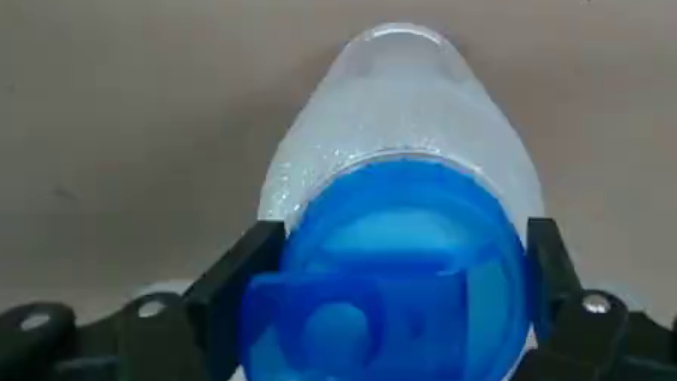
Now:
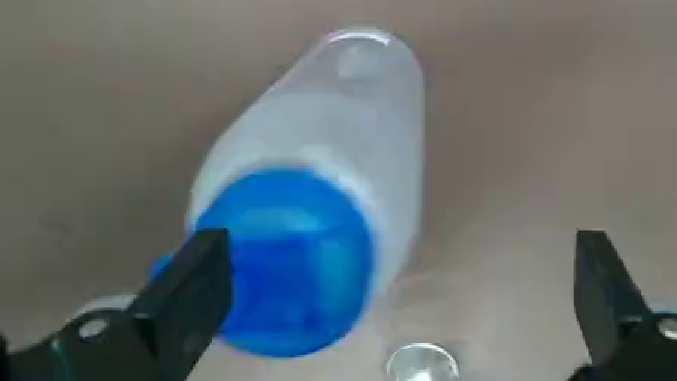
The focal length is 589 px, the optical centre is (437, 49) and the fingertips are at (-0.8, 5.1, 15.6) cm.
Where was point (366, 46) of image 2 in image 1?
[424, 40]
